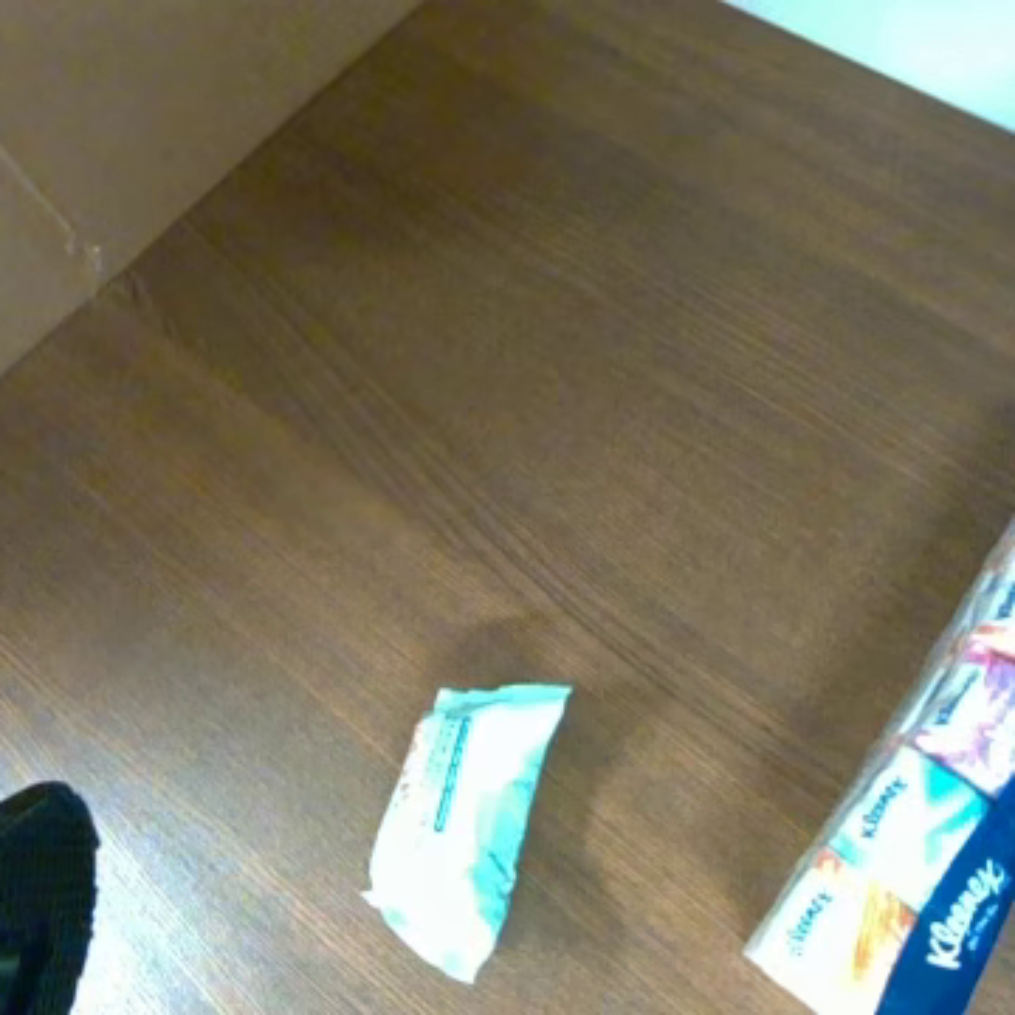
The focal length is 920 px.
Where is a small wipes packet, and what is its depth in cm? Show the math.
Position in the image: (469, 827)
Endpoints: (419, 955), (494, 689)
Span in the image = √((494 - 419)² + (955 - 689)²) = 276 px
Real span ≈ 11.3 cm
Distance from the camera = focal length · real span / span in the image = 920 · 11.3 / 276 = 37.7 cm
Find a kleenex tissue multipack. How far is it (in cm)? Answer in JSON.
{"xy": [985, 748], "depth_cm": 36.6}
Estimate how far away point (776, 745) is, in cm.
43.2
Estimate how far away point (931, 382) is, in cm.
50.4
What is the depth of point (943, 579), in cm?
45.8
